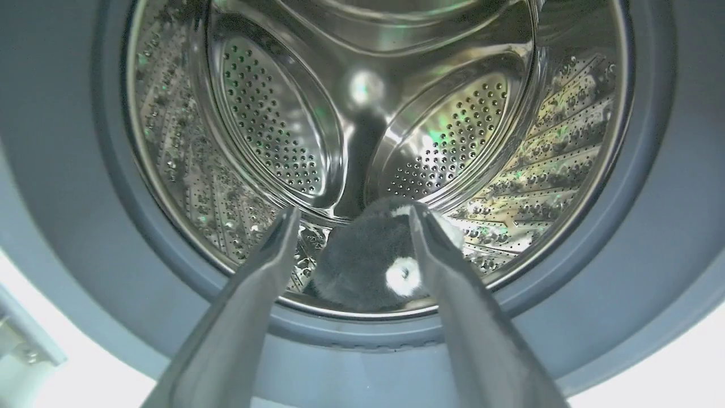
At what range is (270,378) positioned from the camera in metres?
0.19

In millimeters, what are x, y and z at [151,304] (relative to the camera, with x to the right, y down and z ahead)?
(-126, 65, 165)

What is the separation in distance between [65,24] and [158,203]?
11.9 centimetres

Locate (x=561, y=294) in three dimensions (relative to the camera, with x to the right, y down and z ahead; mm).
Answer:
(133, 64, 179)

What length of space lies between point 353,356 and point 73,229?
0.20m

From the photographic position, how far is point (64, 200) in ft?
0.41

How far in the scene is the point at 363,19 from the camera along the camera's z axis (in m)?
0.39

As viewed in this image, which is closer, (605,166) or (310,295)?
(605,166)

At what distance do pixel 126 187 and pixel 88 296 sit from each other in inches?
2.73

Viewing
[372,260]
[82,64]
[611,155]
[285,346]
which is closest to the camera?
[82,64]

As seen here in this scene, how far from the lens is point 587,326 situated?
0.16 metres

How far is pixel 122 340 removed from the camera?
14.6cm

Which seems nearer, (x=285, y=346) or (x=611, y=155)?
(x=611, y=155)

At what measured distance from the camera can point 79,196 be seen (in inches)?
5.24

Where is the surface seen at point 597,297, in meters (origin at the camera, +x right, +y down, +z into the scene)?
(0.140, 0.059, 0.159)

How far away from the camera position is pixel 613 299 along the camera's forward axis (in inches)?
5.88

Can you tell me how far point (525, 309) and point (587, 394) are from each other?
0.187ft

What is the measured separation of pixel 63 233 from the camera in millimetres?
124

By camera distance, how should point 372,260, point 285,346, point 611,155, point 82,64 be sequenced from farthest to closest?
1. point 372,260
2. point 285,346
3. point 611,155
4. point 82,64

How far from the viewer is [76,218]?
0.431 ft

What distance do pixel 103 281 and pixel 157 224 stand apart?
5.7 centimetres

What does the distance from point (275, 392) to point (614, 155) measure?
0.26 metres
